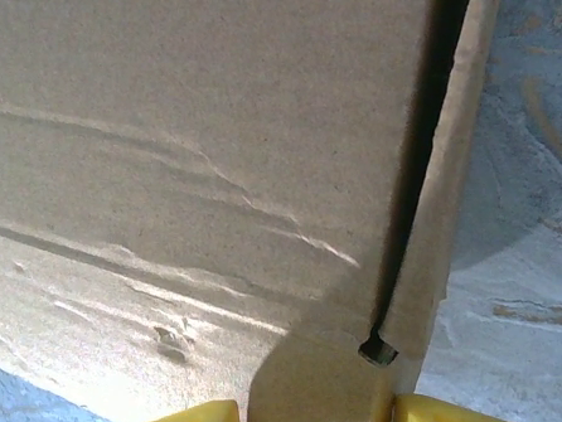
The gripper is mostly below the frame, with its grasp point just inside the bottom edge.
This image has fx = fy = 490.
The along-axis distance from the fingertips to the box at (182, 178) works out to 23 mm.
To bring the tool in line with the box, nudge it left.
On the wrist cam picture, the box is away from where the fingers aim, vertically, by 41 mm up.
